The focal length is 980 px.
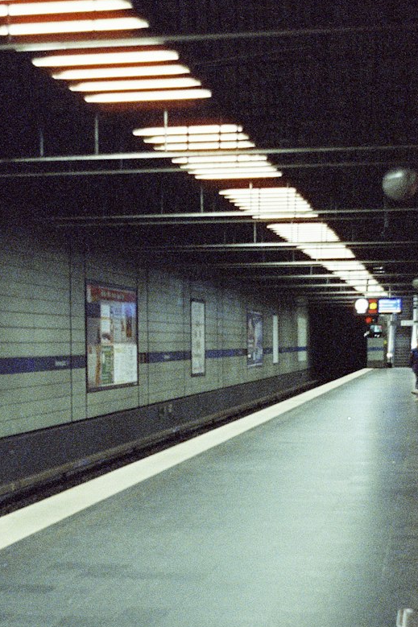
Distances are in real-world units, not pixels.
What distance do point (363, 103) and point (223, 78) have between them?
1827 mm

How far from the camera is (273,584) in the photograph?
5.68 meters

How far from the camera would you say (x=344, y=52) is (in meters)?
8.83

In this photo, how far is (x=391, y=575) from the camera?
594 centimetres

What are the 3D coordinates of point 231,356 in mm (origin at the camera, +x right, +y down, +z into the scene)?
(693, 1326, 30103)

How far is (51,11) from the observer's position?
6.71 meters

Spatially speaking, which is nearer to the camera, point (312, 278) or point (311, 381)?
point (312, 278)

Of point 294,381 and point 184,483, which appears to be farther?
point 294,381

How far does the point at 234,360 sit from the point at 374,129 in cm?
1946

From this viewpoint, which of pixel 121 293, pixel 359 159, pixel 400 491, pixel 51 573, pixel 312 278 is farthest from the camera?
pixel 312 278

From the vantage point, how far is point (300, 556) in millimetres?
6473

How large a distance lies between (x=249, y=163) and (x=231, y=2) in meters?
3.94

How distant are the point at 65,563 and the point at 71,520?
1582mm

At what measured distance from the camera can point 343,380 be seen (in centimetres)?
3935

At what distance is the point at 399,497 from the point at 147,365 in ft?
40.4

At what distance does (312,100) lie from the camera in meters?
10.3

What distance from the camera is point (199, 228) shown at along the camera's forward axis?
60.9 feet

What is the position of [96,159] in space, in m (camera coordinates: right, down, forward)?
(-1.17, -1.58, 10.20)

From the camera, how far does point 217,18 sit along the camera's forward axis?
808 centimetres

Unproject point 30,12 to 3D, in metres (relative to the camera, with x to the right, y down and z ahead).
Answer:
(-1.22, -2.04, 6.78)

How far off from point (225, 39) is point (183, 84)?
2437mm

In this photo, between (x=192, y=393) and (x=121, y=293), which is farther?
(x=192, y=393)

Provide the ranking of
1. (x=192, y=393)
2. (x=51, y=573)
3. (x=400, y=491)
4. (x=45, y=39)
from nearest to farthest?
(x=51, y=573) < (x=45, y=39) < (x=400, y=491) < (x=192, y=393)
